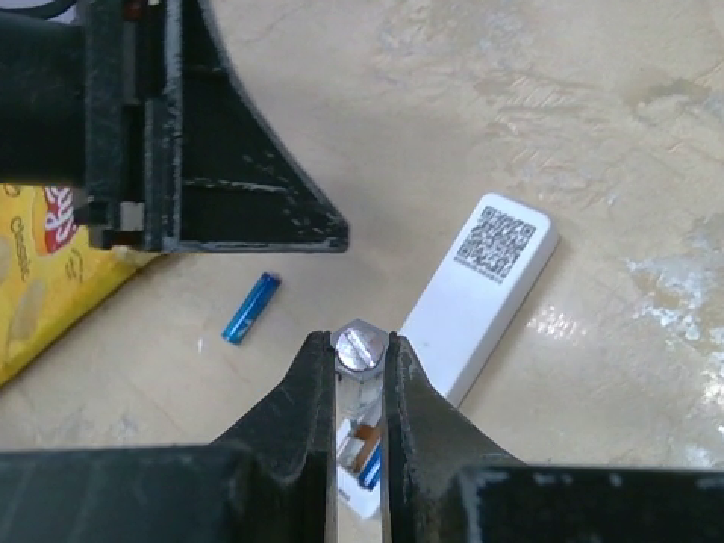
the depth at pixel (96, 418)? Roughly 36.1 centimeters.
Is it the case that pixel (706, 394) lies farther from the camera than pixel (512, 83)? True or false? False.
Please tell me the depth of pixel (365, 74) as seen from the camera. Roughly 34.6 centimeters.
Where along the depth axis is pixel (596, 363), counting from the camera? Roughly 24.0 centimeters.
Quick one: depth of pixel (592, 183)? Roughly 26.4 centimeters.
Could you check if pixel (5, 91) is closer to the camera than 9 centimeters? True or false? False.
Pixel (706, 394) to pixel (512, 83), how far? Roughly 17.0 centimeters.
